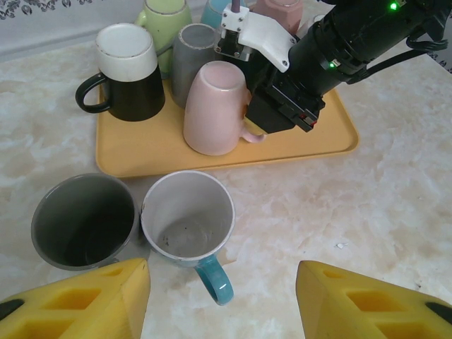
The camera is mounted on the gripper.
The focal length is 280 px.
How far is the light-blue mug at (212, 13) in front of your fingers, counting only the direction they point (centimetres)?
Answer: roughly 37.0 cm
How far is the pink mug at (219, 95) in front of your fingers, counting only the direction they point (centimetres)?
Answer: roughly 24.6 cm
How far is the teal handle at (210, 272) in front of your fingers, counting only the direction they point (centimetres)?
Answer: roughly 10.5 cm
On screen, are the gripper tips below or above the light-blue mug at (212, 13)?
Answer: below
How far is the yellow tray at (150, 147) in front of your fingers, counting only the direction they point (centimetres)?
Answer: roughly 28.9 cm
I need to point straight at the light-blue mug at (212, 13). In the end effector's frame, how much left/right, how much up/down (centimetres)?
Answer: left 1.5 cm, up 10.1 cm
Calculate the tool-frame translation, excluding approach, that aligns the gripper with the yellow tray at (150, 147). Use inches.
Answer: left 4.0 in, down 2.6 in
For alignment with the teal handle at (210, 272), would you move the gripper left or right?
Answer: left
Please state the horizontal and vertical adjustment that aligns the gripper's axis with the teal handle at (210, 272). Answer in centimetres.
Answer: left 1.1 cm, down 10.8 cm
